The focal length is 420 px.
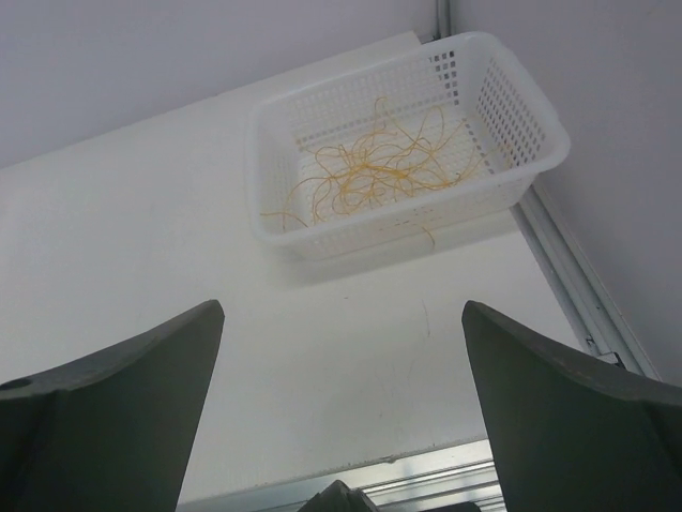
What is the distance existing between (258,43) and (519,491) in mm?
822

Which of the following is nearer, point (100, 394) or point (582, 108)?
point (100, 394)

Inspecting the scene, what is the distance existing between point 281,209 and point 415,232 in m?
0.173

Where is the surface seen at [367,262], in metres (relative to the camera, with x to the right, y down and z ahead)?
(0.033, 0.009, 0.519)

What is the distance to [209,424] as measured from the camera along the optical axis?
45.5 centimetres

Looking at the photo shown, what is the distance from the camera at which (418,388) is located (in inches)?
16.61

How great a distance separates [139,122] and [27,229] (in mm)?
288

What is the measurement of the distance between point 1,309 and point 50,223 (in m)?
0.166

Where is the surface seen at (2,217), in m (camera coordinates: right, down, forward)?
(-0.632, -0.071, 0.774)

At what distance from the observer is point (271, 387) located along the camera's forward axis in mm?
461

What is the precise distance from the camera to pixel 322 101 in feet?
1.962

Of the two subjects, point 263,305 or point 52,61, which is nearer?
point 263,305

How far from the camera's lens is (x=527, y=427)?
0.317ft

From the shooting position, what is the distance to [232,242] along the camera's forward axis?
595 mm

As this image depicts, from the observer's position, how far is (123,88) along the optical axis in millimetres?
782

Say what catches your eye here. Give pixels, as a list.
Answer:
- yellow-orange cables (373, 171)

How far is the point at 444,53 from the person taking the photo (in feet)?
1.879

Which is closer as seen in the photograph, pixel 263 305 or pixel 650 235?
pixel 650 235
